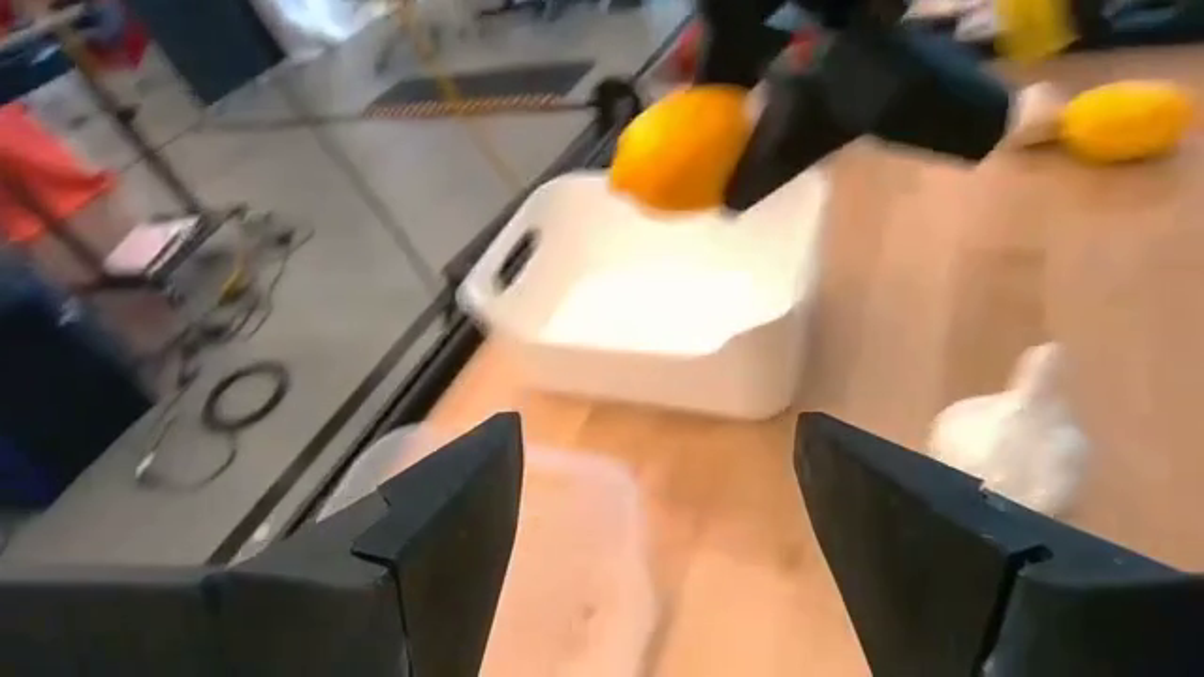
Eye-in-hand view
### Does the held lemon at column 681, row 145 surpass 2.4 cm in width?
Yes.

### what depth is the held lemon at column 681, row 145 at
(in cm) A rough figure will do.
26

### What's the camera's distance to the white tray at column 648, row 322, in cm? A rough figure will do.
42

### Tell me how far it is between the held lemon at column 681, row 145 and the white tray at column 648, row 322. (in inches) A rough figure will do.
7

